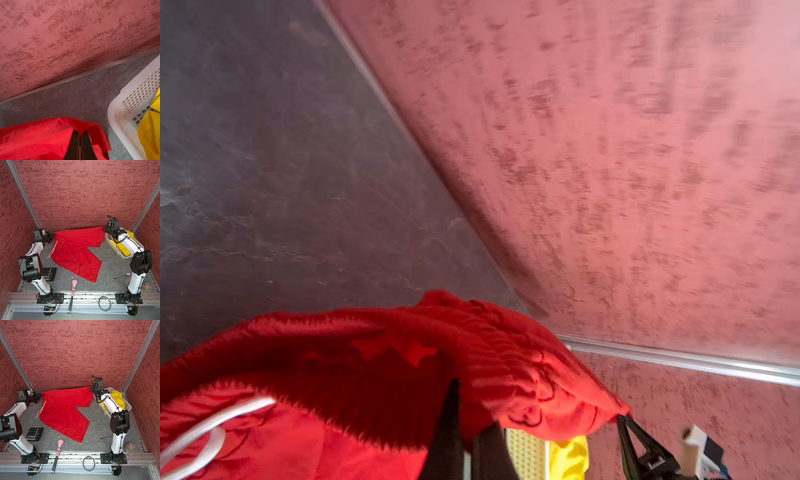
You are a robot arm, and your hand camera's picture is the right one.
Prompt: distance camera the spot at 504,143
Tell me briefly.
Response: Around 353 millimetres.

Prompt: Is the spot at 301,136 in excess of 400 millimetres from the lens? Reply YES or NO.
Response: NO

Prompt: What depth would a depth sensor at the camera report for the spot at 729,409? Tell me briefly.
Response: About 746 millimetres from the camera.

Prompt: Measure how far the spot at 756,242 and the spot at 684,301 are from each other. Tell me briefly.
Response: 209 millimetres or so.

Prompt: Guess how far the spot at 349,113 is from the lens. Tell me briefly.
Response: Close to 269 millimetres.

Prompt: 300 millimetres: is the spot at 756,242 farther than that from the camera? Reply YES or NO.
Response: YES

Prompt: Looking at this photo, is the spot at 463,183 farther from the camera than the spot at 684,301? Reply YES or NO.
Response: NO

